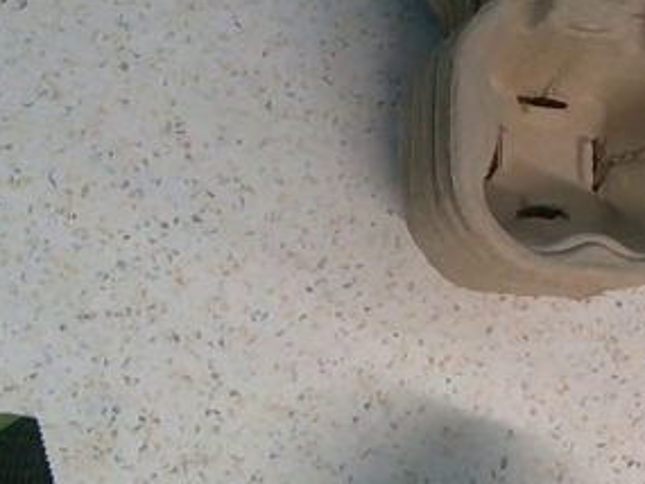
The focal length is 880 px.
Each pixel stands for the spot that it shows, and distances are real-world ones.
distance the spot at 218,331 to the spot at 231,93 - 99 mm.
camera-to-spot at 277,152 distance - 378 mm.
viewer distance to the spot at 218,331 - 359 mm.
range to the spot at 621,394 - 394 mm.
